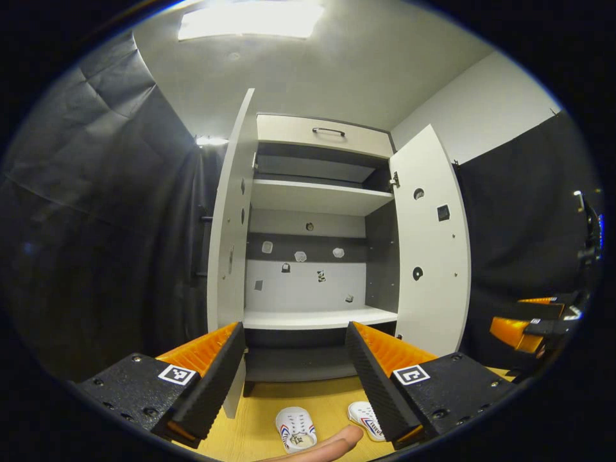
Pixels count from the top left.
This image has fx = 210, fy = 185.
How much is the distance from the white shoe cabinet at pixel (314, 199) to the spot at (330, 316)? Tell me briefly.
It's about 44.7 centimeters.
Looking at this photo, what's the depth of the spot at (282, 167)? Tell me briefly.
It's 77.5 centimeters away.
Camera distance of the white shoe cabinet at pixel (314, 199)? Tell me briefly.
Looks like 70.5 centimeters.
